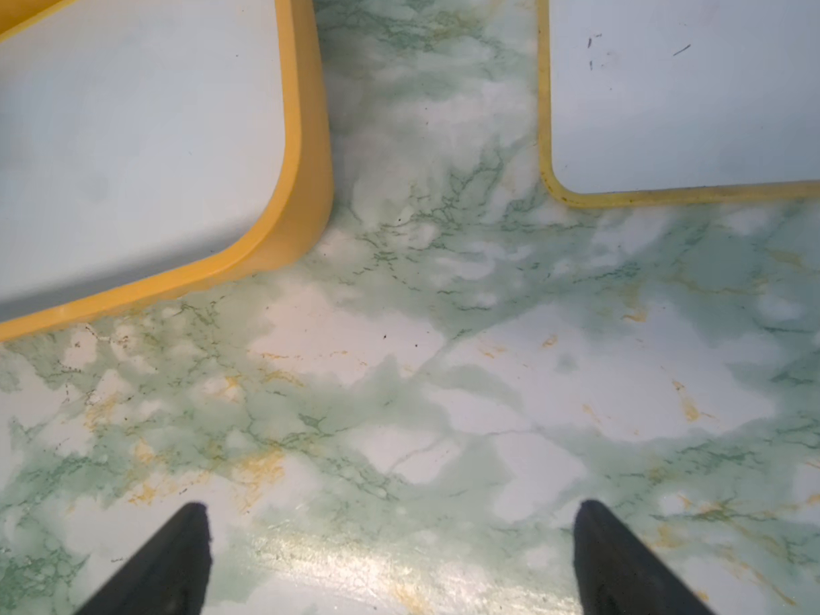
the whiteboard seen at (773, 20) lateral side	right
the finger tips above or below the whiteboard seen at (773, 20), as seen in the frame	below
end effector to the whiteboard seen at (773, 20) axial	168 mm
